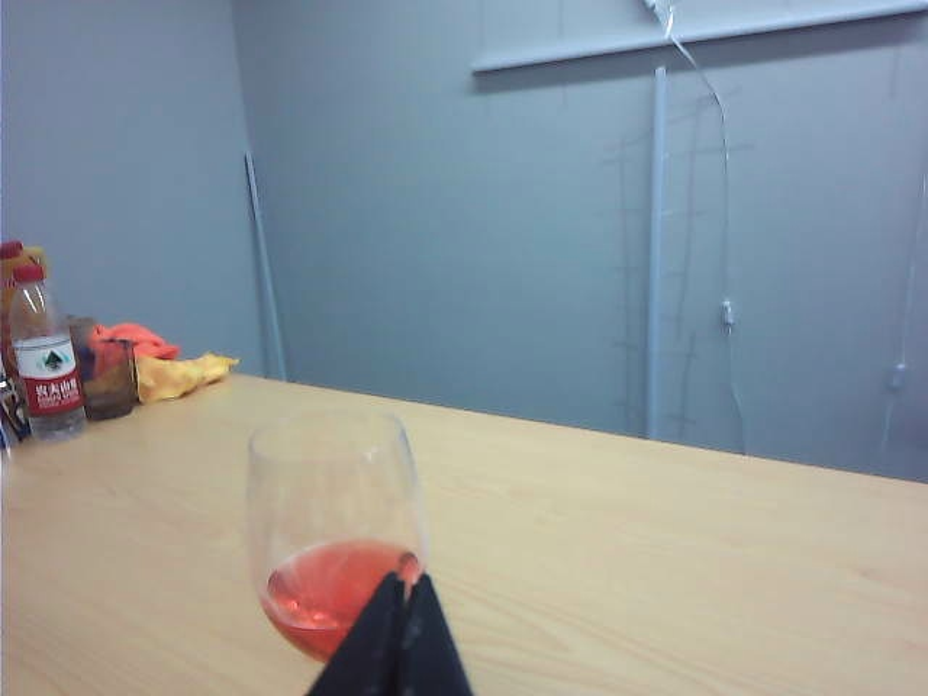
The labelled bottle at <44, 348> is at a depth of 83 centimeters.
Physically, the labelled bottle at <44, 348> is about 23 centimeters in length.
